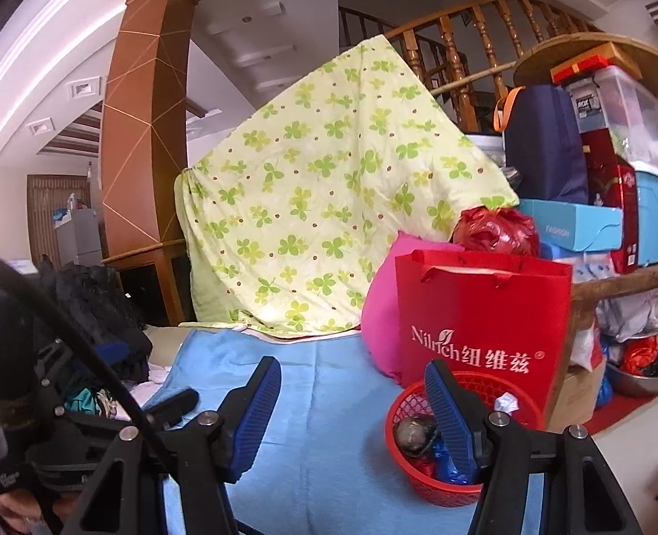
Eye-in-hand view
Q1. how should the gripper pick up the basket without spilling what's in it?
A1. Grip it firmly by the rim, then lift slowly and keep it level so nothing tips out.

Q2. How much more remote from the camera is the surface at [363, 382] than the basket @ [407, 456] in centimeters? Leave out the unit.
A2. 38

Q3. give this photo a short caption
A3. Two black grippers reach toward a cluttered blue-covered surface with a patterned cloth, a red bag and a basket.

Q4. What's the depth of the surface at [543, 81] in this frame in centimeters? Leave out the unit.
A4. 75

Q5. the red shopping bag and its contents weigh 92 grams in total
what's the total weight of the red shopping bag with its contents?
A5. 92 grams

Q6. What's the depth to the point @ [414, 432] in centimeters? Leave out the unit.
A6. 33

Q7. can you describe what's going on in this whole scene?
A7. Two black grippers with blue pads are in front of a surface covered in blue fabric, with a pale yellow cloth with a green clover-like print propped up behind it. A red shopping bag, a bright pink item and a red basket sit to the right, next to shelves crowded with boxes and bags. A wooden stair railing and a brown column are in the background.

